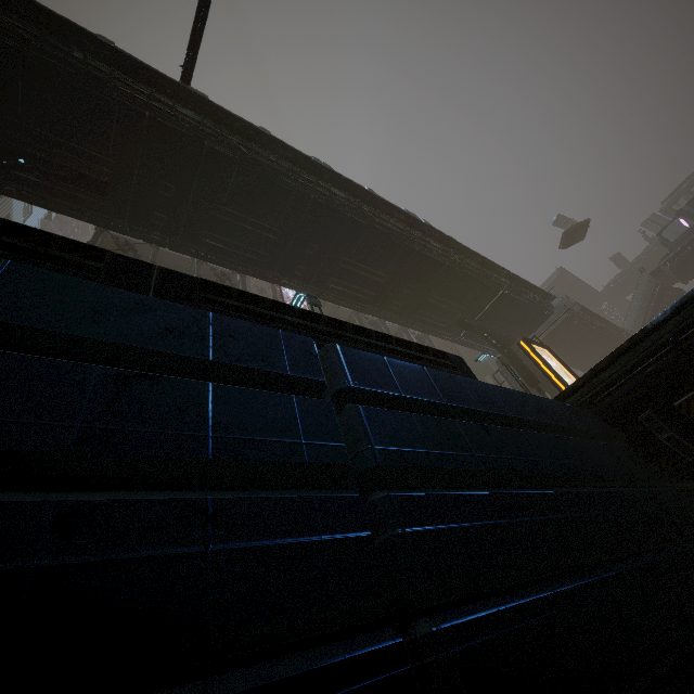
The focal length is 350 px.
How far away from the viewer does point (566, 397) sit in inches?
300

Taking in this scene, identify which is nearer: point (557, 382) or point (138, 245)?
point (557, 382)

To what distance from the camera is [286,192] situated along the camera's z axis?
13.8 m

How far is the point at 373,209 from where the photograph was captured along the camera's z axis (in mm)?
15727

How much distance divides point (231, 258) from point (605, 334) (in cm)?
3579

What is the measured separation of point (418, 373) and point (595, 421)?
5190mm

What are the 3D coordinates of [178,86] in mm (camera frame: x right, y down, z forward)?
(-5592, -8649, 11508)

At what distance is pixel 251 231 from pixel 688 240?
42.4m

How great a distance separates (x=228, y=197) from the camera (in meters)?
13.4

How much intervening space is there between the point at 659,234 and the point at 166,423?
161ft

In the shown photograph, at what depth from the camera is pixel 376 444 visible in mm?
3309

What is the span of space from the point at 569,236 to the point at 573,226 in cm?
120

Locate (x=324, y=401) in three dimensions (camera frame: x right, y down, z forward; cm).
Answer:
(-22, 53, 336)

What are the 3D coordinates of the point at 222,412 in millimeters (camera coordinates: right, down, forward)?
(-953, 504, 2664)

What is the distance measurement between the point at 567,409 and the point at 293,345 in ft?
20.1

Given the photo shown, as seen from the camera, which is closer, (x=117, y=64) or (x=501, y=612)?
(x=501, y=612)

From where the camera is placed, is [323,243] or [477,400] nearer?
[477,400]

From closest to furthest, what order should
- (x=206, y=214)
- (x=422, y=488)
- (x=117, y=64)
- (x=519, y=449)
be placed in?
(x=422, y=488)
(x=519, y=449)
(x=117, y=64)
(x=206, y=214)

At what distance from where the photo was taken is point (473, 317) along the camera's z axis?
22.0 metres

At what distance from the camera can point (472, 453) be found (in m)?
4.03

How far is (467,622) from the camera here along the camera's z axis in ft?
8.02

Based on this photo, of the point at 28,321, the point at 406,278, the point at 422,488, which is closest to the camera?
the point at 28,321

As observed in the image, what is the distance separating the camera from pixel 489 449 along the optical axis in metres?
4.30
